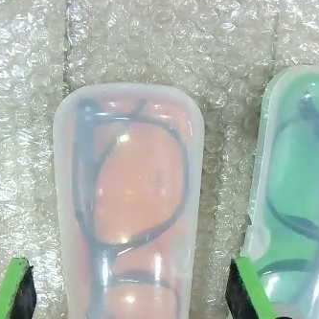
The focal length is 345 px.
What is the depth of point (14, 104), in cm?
14.7
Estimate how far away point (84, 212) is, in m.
0.158
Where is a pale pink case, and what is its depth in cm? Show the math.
Pixel: (127, 231)
Edges: (60, 236), (195, 236)
Apparent size = 195 − 60 = 135 px
Actual size ≈ 6.6 cm
Distance = focal length × actual size / apparent size = 345 × 6.6 / 135 = 16.9 cm
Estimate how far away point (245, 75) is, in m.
0.145
